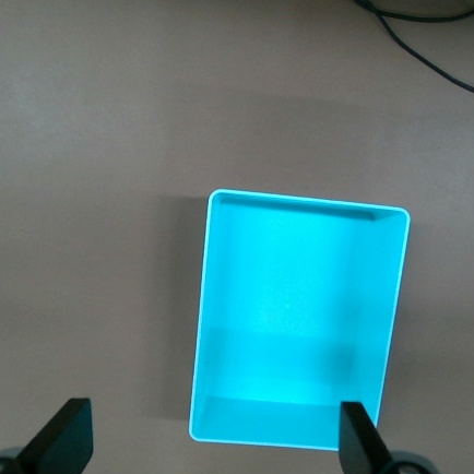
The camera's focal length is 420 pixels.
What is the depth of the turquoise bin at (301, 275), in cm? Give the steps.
Actual size ≈ 26.5 cm
Edge pixels: (200, 314), (391, 332)
Apparent size = √((391 − 200)² + (332 − 314)²) = 192 px
Depth = focal length × actual size / apparent size = 420 × 26.5 / 192 = 58.0 cm
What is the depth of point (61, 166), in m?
0.577
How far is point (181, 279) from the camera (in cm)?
60.8
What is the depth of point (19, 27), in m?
0.547
